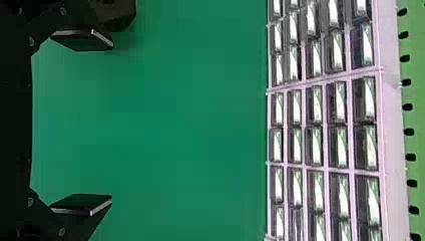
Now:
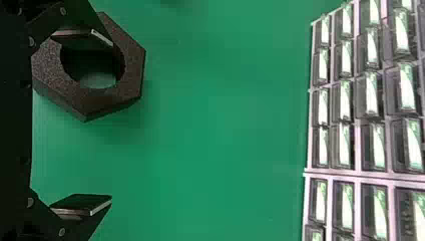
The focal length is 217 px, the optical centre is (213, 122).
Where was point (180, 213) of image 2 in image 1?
[172, 119]
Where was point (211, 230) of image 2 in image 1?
[197, 133]
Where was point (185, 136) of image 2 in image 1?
[168, 59]
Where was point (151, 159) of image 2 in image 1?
[144, 77]
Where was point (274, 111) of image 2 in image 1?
[238, 42]
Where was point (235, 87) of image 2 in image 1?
[204, 21]
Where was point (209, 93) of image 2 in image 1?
[184, 25]
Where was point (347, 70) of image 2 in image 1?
[294, 2]
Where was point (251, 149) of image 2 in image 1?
[222, 72]
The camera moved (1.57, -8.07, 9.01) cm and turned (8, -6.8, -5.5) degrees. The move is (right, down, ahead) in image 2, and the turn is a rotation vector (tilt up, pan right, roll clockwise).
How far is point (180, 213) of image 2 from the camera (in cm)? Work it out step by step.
In image 1: (172, 119)
Lens distortion: small
With the camera's turn undone = (172, 119) rotated by (-8, 6.8, 5.5) degrees = (197, 147)
Disparity in y = 147 - 213 = -66 px
Pixels from centre = 147 - 122 = 25 px
Depth = (focal length · move down - pixels from centre · move ahead) / disparity = (217 · (-8.07) - 25 · 9.01) / (-66) = (-1751.19 - 225.25) / (-66) = -1976.44 / (-66) = 29.9 cm
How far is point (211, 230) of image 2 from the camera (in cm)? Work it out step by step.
In image 1: (197, 133)
Lens distortion: small
With the camera's turn undone = (197, 133) rotated by (-8, 6.8, 5.5) degrees = (220, 163)
Disparity in y = 163 - 230 = -67 px
Pixels from centre = 163 - 122 = 41 px
Depth = (focal length · move down - pixels from centre · move ahead) / disparity = (217 · (-8.07) - 41 · 9.01) / (-67) = (-1751.19 - 369.41) / (-67) = -2120.6 / (-67) = 31.7 cm
